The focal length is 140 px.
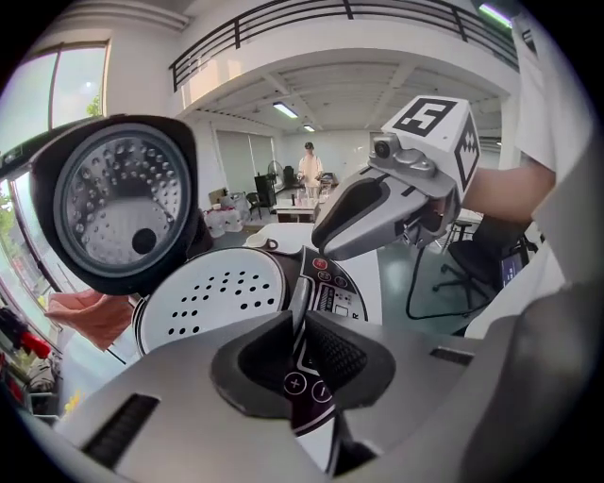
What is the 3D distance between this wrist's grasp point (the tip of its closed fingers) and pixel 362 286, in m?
0.378

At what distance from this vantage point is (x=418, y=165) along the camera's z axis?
93mm

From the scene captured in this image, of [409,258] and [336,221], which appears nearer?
[336,221]

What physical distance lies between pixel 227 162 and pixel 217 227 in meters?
2.145

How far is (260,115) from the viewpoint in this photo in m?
3.285

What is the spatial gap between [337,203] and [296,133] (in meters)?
6.605

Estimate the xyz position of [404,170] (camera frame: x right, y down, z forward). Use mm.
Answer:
(98, -66, 105)

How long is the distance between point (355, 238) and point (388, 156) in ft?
0.304

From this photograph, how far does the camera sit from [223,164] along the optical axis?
10.497ft

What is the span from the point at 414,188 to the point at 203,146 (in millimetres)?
3885

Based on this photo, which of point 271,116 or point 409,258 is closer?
point 409,258

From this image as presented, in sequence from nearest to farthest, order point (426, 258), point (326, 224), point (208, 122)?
point (326, 224), point (426, 258), point (208, 122)

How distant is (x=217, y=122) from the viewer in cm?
264.0

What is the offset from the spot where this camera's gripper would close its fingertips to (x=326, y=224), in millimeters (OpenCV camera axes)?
(22, -72, 40)

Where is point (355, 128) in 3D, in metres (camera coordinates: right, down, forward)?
(2.186, -4.307, 4.358)

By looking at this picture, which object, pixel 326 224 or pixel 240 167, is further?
pixel 240 167

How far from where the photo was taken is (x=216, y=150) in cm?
284.9

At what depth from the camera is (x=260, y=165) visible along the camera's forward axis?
15.800ft

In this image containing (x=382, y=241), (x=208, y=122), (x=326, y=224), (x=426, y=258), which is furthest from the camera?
(x=208, y=122)

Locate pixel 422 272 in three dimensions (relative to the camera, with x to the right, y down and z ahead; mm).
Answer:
(1450, 354, 1331)

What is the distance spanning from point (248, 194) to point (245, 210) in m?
0.642

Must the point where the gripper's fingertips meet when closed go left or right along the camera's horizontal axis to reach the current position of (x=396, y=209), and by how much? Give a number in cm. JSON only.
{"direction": "right", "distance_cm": 6.8}

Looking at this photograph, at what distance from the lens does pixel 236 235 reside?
8.628ft

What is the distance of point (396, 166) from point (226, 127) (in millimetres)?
4537

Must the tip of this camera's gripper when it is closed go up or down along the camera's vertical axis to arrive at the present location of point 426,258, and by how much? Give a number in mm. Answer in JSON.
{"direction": "down", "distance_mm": 172}

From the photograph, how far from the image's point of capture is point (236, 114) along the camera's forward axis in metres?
2.902

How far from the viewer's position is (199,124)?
221.6 centimetres
